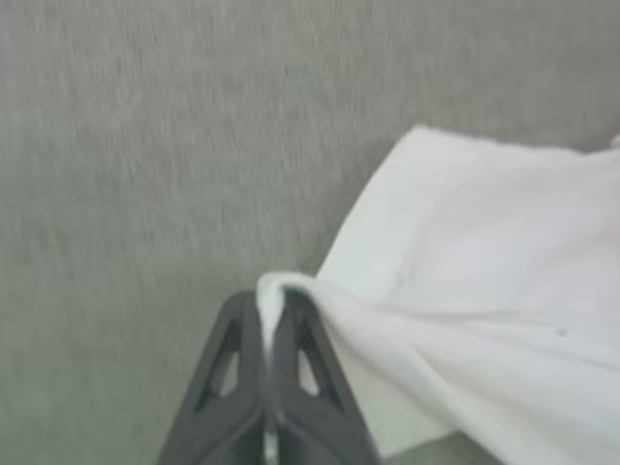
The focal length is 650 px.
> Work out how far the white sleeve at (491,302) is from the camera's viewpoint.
14.2 cm
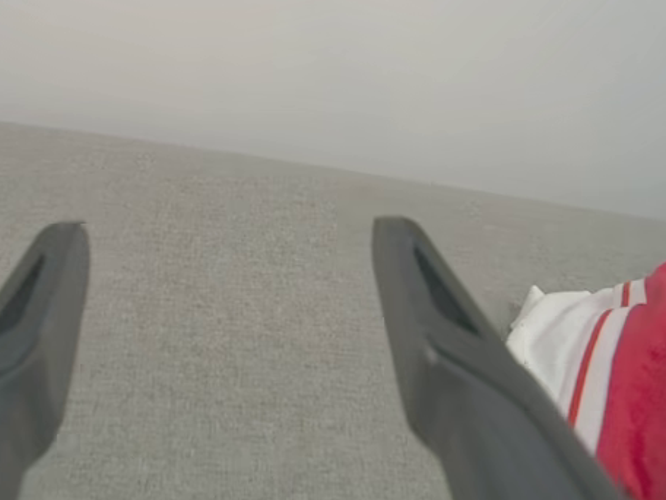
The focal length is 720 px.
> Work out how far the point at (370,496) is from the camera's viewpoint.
30.5 cm
